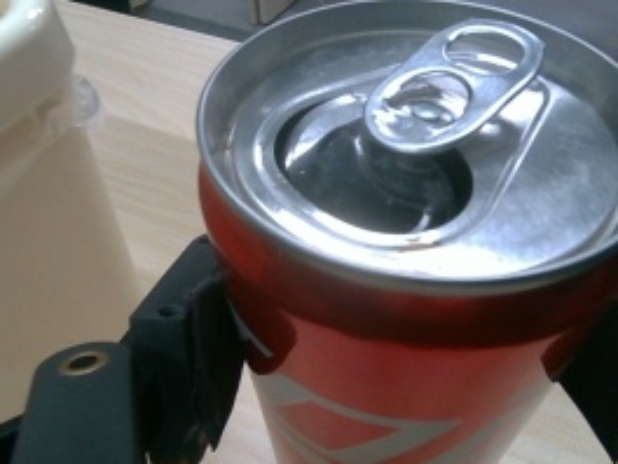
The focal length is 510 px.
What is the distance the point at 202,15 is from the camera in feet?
5.731

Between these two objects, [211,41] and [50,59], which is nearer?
[50,59]

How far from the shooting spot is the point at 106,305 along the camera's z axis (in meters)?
0.182

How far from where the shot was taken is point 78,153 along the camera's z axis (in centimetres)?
14.6

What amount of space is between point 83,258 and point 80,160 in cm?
3.2

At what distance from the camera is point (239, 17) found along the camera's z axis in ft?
5.701

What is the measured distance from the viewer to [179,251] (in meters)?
0.262

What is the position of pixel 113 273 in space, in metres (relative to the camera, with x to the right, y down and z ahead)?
(-0.067, 0.014, 0.181)

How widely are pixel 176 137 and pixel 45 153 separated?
197 millimetres

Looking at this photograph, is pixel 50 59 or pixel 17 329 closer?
pixel 50 59

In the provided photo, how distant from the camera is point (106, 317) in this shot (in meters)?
0.185

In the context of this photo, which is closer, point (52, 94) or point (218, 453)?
point (52, 94)

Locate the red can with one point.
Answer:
(424,294)

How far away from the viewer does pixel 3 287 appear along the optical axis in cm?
13.3

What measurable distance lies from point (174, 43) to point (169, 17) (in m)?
1.500

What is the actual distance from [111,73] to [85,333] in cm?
25.7

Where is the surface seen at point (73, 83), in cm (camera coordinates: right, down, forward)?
(-6.1, -3.9, 13.7)

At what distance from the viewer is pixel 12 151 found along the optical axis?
12.2 centimetres
